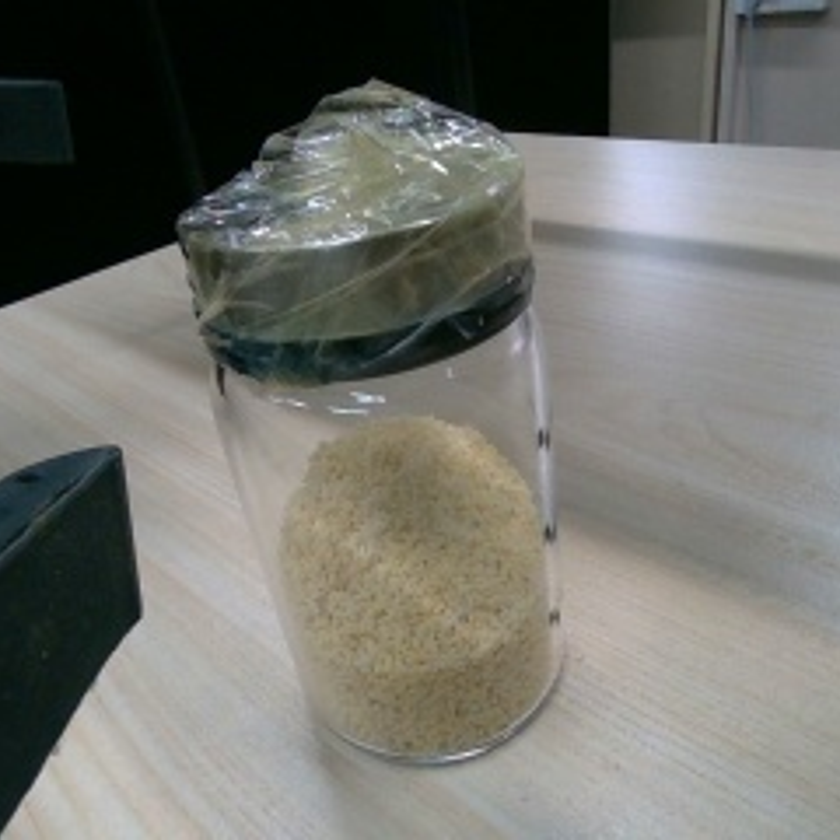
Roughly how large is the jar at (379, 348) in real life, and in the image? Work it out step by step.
Physical size ≈ 12.3 cm
Endpoints: (331, 101), (459, 757)
Apparent size = √((459 - 331)² + (757 - 101)²) = 668 px
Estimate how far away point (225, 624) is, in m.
0.195
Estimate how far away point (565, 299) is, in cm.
34.0
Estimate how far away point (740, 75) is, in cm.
158.6
